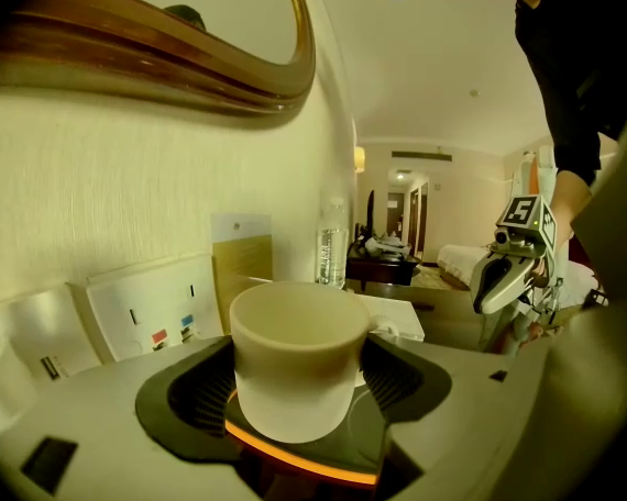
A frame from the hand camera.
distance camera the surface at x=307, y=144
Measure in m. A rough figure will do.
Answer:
Around 0.31 meters
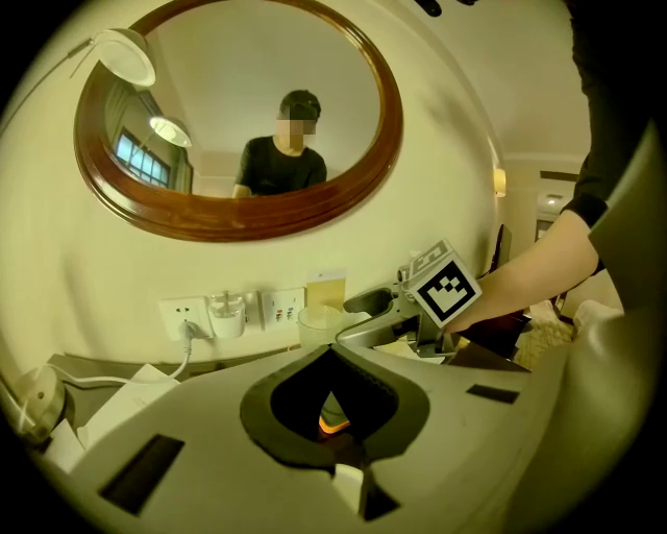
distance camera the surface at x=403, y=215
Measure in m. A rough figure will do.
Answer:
Around 0.44 meters
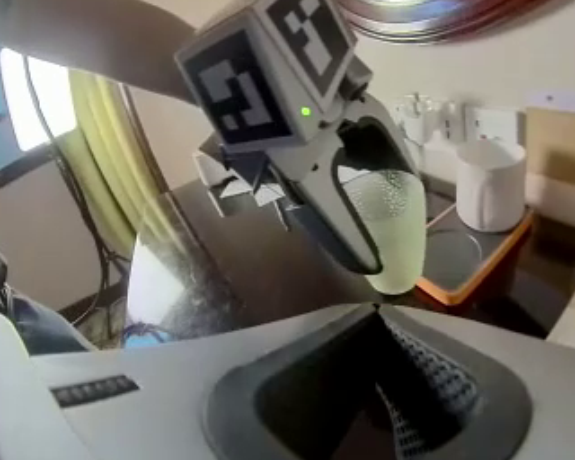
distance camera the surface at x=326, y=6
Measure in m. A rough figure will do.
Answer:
Around 0.11 meters
